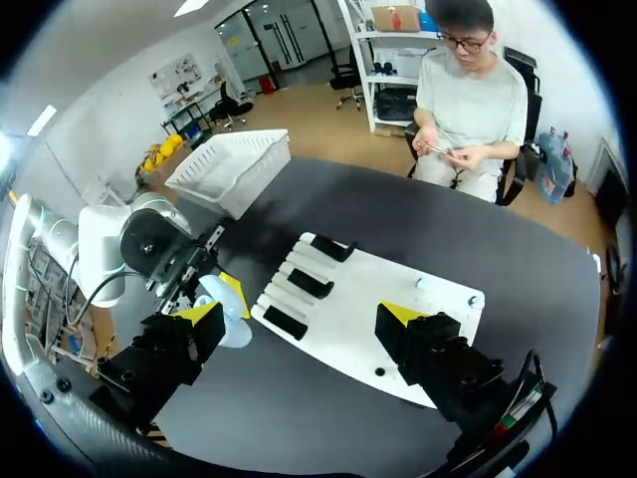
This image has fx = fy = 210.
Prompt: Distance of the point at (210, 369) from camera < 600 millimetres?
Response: yes

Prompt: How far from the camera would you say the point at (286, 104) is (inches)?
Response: 119.8

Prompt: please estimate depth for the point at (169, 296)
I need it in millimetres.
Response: 187

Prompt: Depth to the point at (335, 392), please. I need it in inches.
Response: 7.8

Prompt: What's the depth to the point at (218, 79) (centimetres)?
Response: 343.1

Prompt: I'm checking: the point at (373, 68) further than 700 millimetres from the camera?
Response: yes

